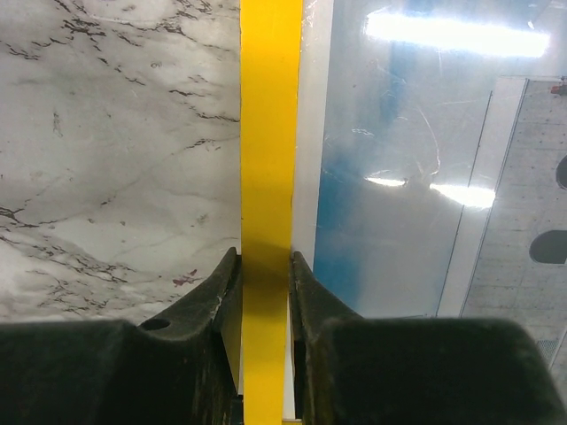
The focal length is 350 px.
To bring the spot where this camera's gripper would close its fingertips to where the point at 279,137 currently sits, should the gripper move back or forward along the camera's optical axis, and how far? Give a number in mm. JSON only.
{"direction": "back", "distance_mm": 31}

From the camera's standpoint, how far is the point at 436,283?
0.536 feet

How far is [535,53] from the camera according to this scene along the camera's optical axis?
0.408ft

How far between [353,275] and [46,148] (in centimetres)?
14.7

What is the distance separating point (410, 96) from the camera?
132mm

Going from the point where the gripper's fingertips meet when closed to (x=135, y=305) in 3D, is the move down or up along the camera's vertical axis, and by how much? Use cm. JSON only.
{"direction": "down", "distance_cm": 2.7}

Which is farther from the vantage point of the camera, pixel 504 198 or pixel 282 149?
pixel 504 198

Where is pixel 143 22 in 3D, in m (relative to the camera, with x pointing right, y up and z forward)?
(-0.053, 0.072, 0.128)

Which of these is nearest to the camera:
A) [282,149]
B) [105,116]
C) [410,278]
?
[282,149]

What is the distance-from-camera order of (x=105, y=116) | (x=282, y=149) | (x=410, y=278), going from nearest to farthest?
1. (x=282, y=149)
2. (x=105, y=116)
3. (x=410, y=278)

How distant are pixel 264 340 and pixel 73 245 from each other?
10.1cm

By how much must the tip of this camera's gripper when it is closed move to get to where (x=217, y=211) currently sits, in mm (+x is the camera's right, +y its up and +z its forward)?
(-25, 21, 9)

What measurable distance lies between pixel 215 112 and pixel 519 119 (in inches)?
4.71

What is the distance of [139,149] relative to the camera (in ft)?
0.481

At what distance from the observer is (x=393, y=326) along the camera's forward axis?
0.034 m

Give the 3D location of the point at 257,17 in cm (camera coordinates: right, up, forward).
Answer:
(-0.9, 6.1, 10.6)

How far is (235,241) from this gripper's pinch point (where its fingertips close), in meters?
0.024

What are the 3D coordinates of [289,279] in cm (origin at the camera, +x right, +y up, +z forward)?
(0.1, -2.6, 13.8)

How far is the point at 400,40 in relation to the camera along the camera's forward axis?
4.94 inches

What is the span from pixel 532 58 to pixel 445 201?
2.36 inches

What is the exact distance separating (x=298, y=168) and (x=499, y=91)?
0.081 m

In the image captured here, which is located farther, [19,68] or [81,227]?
[81,227]

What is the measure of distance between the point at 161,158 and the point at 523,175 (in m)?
0.151

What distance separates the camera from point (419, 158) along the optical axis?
0.141 m

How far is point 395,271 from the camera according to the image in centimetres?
16.2

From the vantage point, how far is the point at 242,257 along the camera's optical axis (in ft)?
0.447
